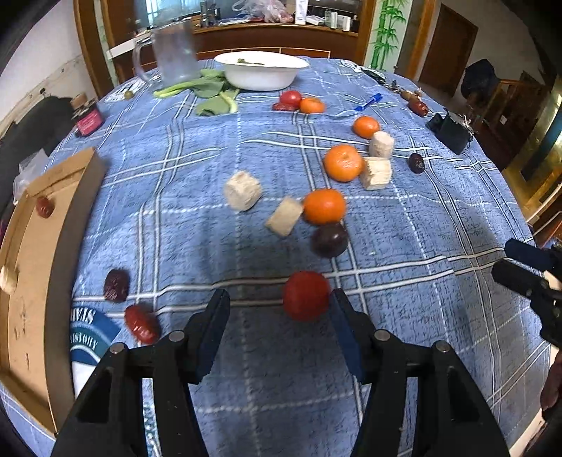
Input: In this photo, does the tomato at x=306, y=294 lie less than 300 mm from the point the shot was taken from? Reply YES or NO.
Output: YES
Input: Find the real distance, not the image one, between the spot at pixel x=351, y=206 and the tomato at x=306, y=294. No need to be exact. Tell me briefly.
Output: I'd say 101 mm.
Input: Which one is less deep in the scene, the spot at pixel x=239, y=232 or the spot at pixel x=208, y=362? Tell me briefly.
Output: The spot at pixel x=208, y=362 is closest.
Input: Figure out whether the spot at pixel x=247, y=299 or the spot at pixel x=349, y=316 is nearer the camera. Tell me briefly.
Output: It looks like the spot at pixel x=349, y=316 is nearer.
